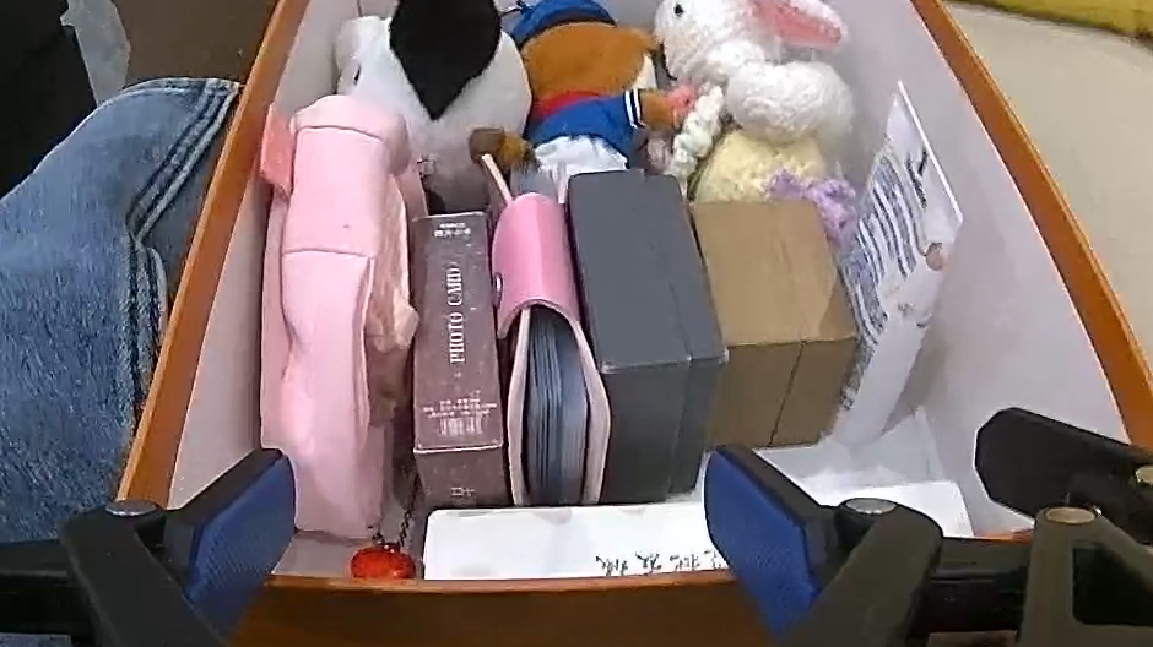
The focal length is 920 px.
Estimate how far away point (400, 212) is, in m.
0.26
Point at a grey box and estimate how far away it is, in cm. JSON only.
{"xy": [643, 336], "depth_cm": 22.7}
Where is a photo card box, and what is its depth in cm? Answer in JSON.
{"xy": [456, 349], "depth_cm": 24.7}
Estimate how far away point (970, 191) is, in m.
0.24
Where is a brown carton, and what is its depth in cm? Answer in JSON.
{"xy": [783, 313], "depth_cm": 25.0}
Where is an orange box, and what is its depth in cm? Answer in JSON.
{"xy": [477, 625], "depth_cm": 16.3}
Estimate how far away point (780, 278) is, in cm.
25.8
